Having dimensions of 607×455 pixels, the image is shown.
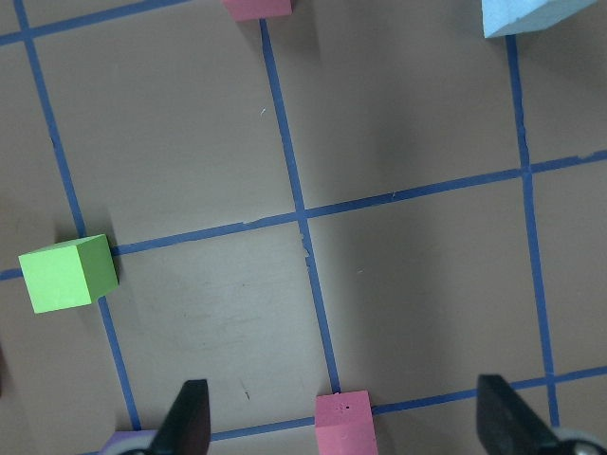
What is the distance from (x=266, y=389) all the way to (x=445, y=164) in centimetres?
31.8

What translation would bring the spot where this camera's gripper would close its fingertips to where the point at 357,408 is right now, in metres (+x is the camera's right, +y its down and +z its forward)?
(0.041, 0.131, 0.303)

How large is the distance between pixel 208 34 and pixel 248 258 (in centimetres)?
23.5

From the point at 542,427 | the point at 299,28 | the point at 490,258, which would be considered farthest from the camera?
the point at 490,258

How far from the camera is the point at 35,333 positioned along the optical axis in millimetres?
500

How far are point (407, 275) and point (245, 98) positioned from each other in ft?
0.837

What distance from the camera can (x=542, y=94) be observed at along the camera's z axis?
1.465 ft

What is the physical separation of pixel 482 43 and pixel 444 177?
0.138 metres

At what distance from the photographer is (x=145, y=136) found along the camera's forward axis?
18.26 inches

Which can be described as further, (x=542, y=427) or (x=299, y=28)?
(x=299, y=28)

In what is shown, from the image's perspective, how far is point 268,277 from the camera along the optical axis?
0.483m

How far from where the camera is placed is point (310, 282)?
0.482 m

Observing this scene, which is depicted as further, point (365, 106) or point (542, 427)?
point (365, 106)

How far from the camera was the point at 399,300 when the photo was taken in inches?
19.00

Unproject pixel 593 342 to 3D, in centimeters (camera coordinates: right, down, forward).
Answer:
(31.7, 12.5, 48.4)

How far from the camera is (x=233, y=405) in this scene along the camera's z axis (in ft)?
1.662

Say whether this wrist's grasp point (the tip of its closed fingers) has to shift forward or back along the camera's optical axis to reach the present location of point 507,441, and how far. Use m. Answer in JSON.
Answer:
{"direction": "back", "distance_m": 0.038}

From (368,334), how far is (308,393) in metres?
0.098

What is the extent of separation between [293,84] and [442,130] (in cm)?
16.1

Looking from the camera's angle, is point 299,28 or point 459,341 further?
point 459,341

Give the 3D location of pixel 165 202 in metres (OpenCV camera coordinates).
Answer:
(-0.151, -0.029, 0.474)

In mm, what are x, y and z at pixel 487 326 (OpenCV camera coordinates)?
(200, 107, 484)

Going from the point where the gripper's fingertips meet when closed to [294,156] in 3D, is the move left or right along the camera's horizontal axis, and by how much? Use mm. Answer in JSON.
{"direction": "left", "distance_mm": 25}

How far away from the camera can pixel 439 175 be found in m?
0.462

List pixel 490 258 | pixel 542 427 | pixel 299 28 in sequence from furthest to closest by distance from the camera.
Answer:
pixel 490 258
pixel 299 28
pixel 542 427

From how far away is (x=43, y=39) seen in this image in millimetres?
451

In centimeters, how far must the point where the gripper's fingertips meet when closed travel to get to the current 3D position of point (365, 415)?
32.0
